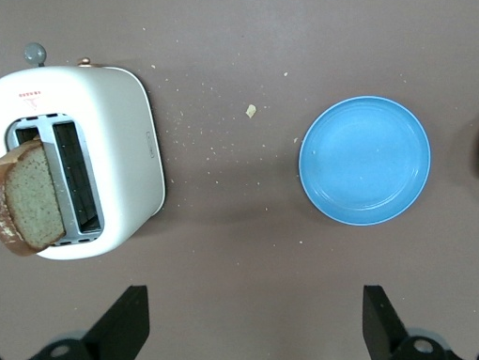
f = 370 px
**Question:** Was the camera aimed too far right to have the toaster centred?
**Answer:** Yes.

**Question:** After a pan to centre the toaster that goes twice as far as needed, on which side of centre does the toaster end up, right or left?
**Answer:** Right.

